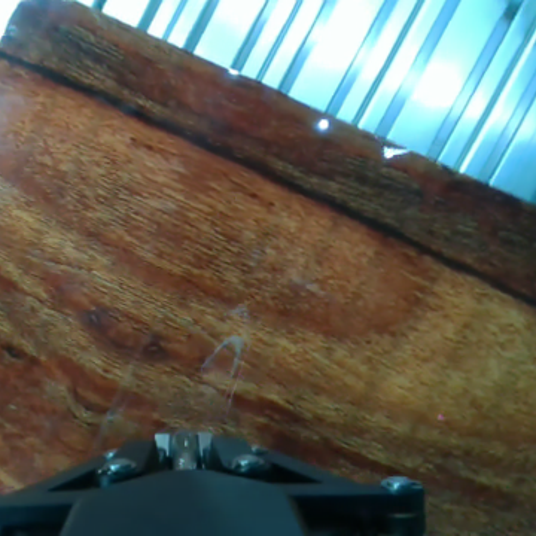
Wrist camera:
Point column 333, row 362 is 0 millimeters above the table.
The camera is 498 millimeters above the table.
